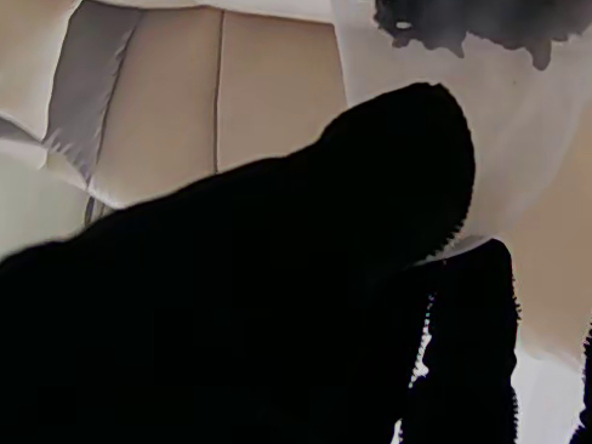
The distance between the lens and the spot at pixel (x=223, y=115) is 643 mm.
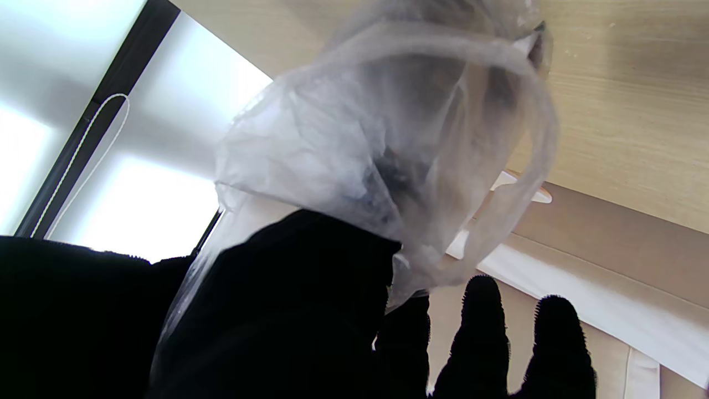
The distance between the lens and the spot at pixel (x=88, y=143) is 734 mm.
